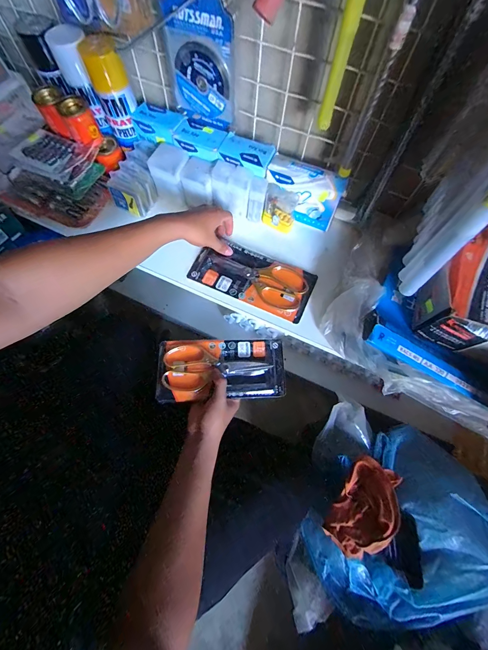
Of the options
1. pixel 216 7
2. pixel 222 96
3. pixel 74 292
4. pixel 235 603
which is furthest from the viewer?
pixel 235 603

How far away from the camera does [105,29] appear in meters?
0.444

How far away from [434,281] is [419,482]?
0.344 m

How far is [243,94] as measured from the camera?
48.7 cm

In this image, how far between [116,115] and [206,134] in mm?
178

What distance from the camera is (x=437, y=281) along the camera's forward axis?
0.399m

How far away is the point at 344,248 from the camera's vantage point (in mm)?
550

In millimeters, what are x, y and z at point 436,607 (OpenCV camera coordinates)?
(296, 432, 423)

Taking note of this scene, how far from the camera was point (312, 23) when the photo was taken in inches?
15.40

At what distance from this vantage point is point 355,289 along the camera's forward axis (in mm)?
464

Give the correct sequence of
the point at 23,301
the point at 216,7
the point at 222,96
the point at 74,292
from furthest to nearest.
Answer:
1. the point at 222,96
2. the point at 216,7
3. the point at 74,292
4. the point at 23,301

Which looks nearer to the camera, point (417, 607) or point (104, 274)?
point (104, 274)

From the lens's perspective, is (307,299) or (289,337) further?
(289,337)

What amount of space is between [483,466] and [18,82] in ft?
4.210

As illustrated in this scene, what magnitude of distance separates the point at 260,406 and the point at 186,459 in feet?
1.175

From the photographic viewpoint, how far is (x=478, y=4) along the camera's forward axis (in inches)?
10.12

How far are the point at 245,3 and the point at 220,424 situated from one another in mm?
612

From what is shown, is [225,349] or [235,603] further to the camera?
[235,603]

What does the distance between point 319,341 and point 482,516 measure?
377mm

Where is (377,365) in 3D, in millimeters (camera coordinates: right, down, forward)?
(209, 64, 434)

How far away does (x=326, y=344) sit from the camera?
48.1 centimetres

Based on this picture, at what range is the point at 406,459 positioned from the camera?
499mm

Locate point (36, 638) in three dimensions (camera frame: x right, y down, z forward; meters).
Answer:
(-0.263, 0.398, 0.350)
